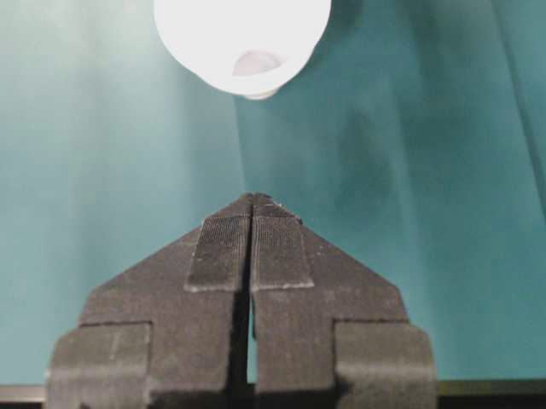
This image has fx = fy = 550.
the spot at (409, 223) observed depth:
29.8 centimetres
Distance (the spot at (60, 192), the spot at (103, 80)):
7.0 centimetres
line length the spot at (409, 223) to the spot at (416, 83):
8.1 centimetres
